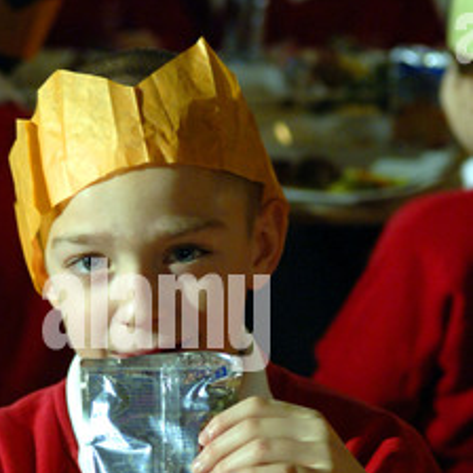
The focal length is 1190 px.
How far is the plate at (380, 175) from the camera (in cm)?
216.8
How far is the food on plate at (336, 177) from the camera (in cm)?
217.2
